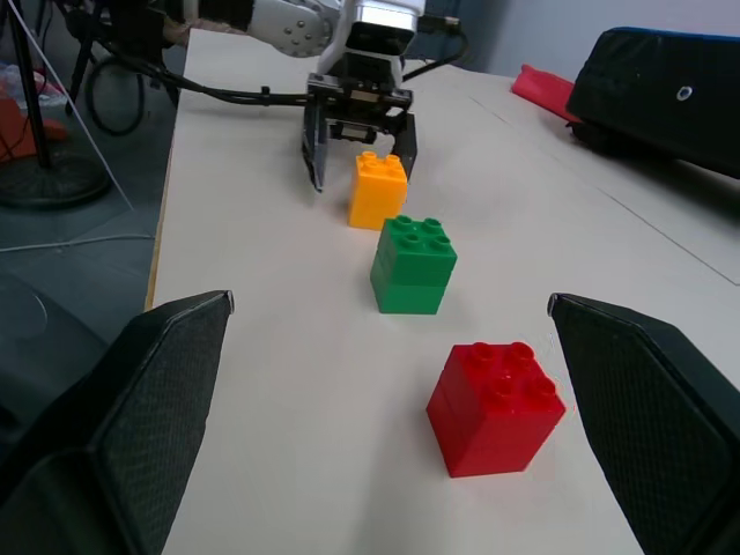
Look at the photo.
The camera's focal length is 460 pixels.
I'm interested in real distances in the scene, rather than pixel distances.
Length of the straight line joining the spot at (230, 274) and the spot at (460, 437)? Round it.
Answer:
14 cm
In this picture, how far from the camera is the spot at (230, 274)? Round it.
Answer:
23 cm
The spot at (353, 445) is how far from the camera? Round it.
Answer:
17 cm
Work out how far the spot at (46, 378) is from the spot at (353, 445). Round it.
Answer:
26 cm
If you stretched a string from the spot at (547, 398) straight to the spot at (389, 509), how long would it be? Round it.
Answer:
7 cm
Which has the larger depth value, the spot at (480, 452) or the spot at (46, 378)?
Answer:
The spot at (46, 378)
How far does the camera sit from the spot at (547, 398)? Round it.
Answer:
15 cm
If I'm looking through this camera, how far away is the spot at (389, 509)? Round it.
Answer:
15 cm
